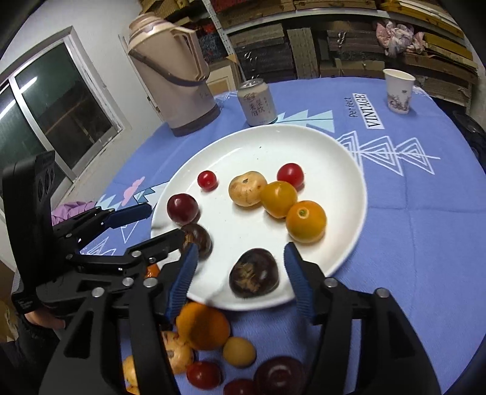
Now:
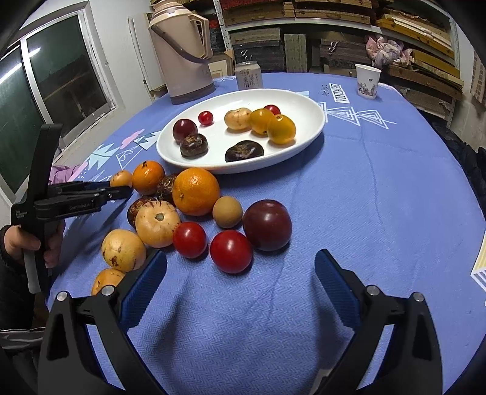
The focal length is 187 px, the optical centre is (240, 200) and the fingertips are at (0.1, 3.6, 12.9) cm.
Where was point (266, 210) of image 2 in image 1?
[279, 380]
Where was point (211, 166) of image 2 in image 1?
[215, 299]
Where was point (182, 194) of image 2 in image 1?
[187, 341]
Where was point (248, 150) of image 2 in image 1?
[256, 277]
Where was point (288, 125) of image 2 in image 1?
[315, 225]
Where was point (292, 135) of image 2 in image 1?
[322, 230]
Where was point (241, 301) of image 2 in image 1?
out of view
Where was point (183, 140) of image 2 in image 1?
[181, 226]
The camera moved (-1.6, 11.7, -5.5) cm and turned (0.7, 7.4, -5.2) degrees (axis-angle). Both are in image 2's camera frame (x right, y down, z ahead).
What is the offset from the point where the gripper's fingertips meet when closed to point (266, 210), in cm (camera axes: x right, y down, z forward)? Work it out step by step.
In image 1: (279, 380)
Lens distortion: too large to triangulate
Estimated depth ≈ 13.3 cm
Right of the camera = (x - centre x) · depth / focal length = (266 - 240) · 13.3 / 187 = 1.8 cm
Down from the camera = (y - centre y) · depth / focal length = (210 - 200) · 13.3 / 187 = 0.7 cm
Offset = (right, down, depth) - fingertips = (1.8, 0.7, 13.3) - (0.1, 3.6, 12.9) = (1.7, -2.9, 0.4) cm
Between the fingers? no
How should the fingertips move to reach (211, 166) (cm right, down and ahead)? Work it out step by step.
In image 1: (215, 299)
Lens distortion: too large to triangulate
Estimated depth ≈ 18.1 cm
Right of the camera = (x - centre x) · depth / focal length = (211 - 240) · 18.1 / 187 = -2.8 cm
Down from the camera = (y - centre y) · depth / focal length = (166 - 200) · 18.1 / 187 = -3.3 cm
Offset = (right, down, depth) - fingertips = (-2.8, -3.3, 18.1) - (0.1, 3.6, 12.9) = (-2.9, -6.9, 5.2) cm
Between the fingers? no
